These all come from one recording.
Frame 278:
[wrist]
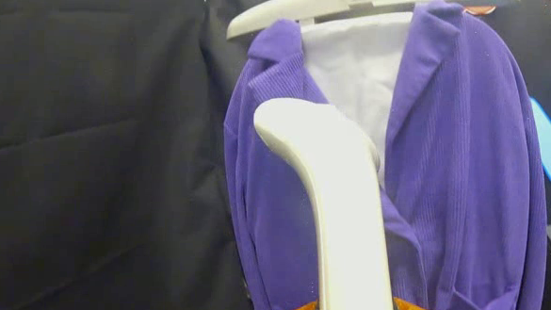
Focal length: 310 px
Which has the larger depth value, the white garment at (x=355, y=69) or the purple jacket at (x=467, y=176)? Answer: the white garment
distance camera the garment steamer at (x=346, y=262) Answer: 10.6 centimeters
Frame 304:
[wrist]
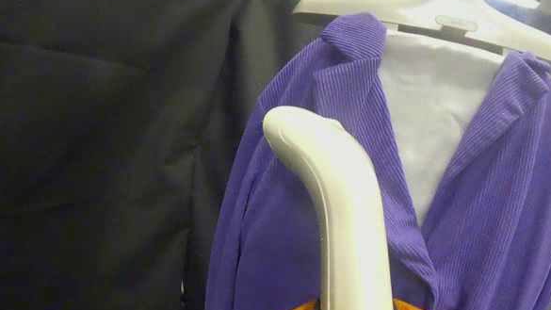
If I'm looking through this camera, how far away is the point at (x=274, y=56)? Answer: 87.4 centimeters
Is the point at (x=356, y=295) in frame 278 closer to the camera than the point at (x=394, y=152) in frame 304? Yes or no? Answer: yes
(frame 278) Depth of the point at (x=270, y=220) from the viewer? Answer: 35.2 centimeters
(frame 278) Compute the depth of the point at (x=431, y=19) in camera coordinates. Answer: 25.1 centimeters
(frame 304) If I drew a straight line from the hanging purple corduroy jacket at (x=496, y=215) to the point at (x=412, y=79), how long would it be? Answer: 16.9 centimeters
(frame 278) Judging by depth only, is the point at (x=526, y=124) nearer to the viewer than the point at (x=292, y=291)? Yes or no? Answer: yes
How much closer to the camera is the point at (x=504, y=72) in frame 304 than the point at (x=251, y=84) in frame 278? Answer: 9.4 centimeters
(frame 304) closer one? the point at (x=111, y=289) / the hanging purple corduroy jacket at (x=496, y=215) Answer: the hanging purple corduroy jacket at (x=496, y=215)
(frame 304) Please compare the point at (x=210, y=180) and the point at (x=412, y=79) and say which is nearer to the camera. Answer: the point at (x=412, y=79)
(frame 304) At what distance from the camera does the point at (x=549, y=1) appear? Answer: 162.6 centimeters
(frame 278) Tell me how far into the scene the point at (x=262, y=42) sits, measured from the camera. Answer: 33.9 centimeters
